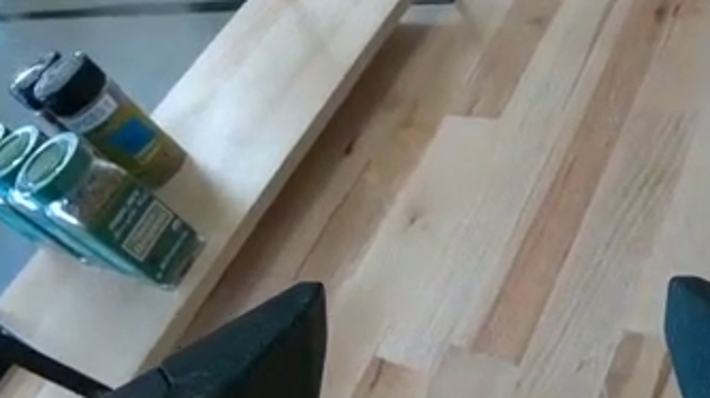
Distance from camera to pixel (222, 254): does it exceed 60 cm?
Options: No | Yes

No

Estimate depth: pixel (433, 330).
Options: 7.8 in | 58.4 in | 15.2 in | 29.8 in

15.2 in

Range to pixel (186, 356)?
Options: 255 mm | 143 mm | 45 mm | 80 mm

80 mm

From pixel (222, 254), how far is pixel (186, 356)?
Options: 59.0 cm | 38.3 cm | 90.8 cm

38.3 cm

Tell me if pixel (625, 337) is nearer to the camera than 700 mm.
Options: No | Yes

Yes

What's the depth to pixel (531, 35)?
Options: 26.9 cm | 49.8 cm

49.8 cm

